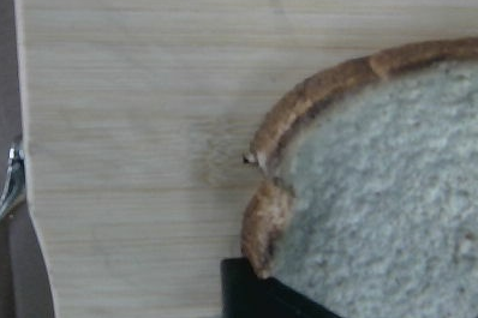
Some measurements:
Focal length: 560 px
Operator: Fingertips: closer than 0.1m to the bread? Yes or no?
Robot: Yes.
